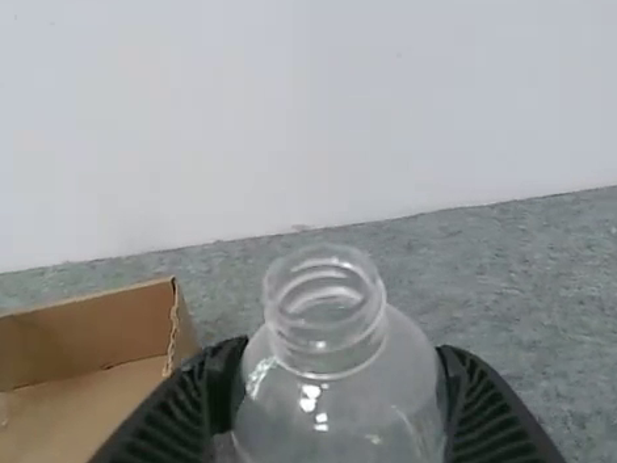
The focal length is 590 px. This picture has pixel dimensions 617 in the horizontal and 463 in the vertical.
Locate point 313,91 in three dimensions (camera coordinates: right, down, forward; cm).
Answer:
(0.4, -10.5, 44.4)

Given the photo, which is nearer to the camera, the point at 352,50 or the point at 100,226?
the point at 352,50

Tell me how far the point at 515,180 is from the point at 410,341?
0.393 m

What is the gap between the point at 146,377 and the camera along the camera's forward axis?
361 mm

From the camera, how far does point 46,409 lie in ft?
1.156

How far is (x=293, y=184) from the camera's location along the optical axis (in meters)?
0.481

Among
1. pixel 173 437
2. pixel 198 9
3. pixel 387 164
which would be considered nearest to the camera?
pixel 173 437

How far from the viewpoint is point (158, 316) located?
1.186ft

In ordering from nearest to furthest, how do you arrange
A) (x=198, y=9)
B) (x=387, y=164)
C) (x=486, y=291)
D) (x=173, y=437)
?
(x=173, y=437), (x=486, y=291), (x=198, y=9), (x=387, y=164)

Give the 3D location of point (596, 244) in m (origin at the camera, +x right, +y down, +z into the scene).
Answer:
(0.204, 0.009, 0.404)

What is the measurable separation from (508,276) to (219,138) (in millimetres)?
239

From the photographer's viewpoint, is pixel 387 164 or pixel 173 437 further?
pixel 387 164

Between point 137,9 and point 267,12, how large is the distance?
88 mm

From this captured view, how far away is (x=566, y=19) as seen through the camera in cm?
41.1

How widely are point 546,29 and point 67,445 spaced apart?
1.326 ft

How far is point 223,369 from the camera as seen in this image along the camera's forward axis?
0.115 metres

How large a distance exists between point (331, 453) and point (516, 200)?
1.351 feet

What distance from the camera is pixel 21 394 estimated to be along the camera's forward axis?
1.211 ft

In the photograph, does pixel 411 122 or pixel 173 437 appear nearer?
pixel 173 437

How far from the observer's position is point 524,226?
44.1 cm

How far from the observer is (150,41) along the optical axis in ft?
1.413

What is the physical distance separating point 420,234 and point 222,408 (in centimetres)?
36.0

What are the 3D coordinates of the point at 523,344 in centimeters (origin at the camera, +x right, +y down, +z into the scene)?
(12.2, 6.5, 32.9)
